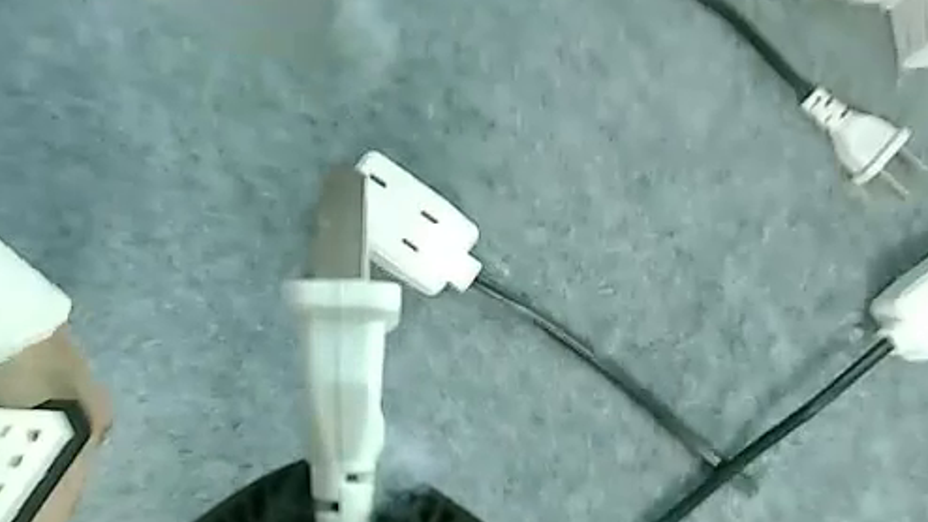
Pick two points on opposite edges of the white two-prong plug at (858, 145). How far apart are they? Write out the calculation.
Actual size ≈ 2.2 cm
Edges: (847, 170), (874, 114)
Apparent size = √((874 − 847)² + (170 − 114)²) = 62 px
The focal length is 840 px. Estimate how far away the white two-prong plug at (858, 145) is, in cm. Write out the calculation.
Distance from the camera = focal length × actual size ÷ apparent size = 840 × 2.2 ÷ 62 = 29.8 cm
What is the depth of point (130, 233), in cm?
29.8
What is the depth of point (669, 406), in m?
0.310
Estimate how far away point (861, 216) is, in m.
0.326
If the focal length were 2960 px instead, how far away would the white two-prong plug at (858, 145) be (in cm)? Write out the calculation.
Distance from the camera = focal length × actual size ÷ apparent size = 2960 × 2.2 ÷ 62 = 105.0 cm
